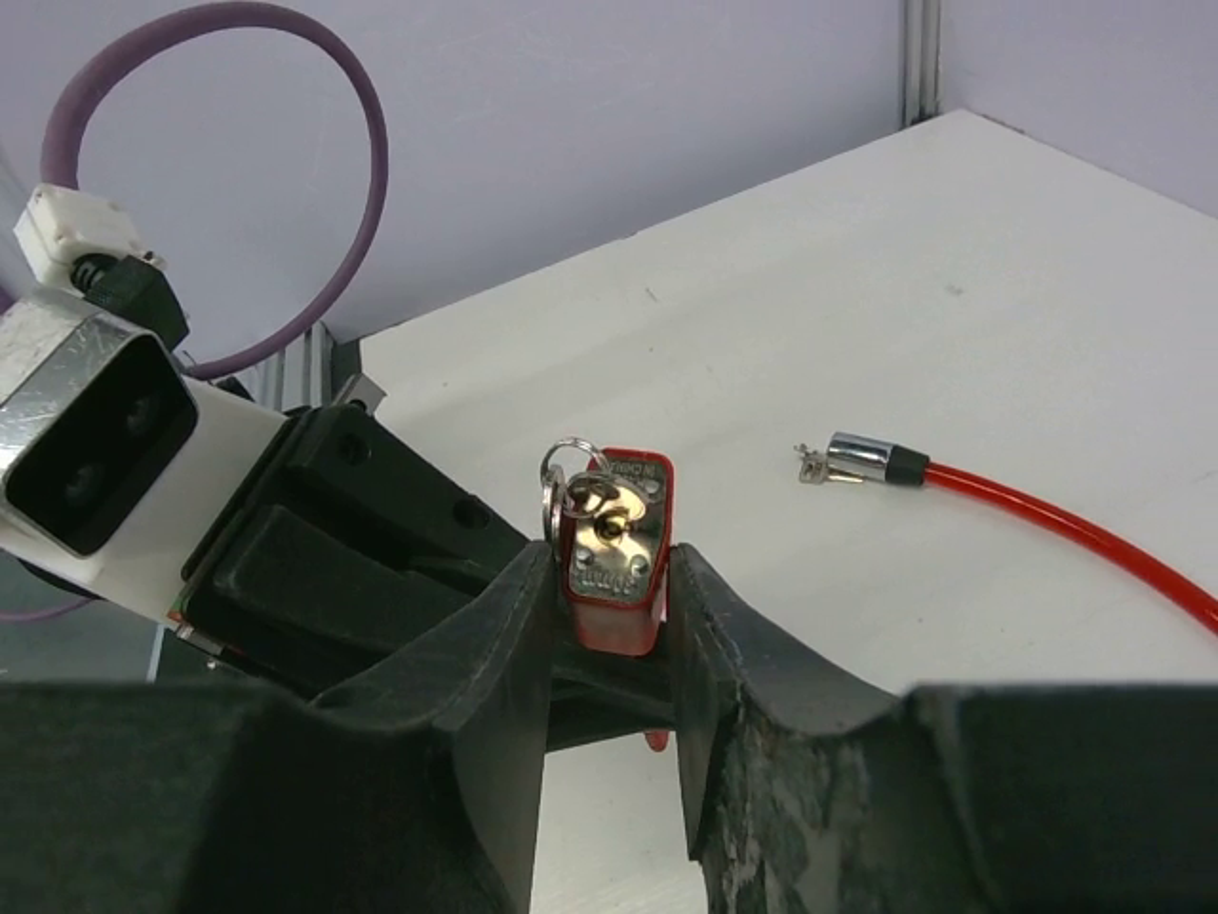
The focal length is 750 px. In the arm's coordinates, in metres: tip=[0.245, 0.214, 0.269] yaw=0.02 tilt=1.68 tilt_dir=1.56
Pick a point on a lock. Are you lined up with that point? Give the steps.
Lock: at (606, 518)
Where the gripper would land if lowered vertically: (612, 558)
Gap right in the picture ≈ 0.002 m
Gap up in the picture ≈ -0.002 m
Picture right, in the arm's axes = (cos(yaw), sin(yaw)) = (cos(0.02), sin(0.02)) = (1.000, 0.020)
Picture up, in the arm's axes = (-sin(yaw), cos(yaw)) = (-0.020, 1.000)
Move = gap right × picture right + gap up × picture up = 0.002 × (1.000, 0.020) + (-0.002) × (-0.020, 1.000) = (0.002, -0.002) m
Target = tip + move = (0.245, 0.214) + (0.002, -0.002) = (0.247, 0.212) m
Distance to move = √(0.002² + (-0.002)²) = 0.003 m
Lined up (within 0.02 m)? 0.003 < 0.02, so yes
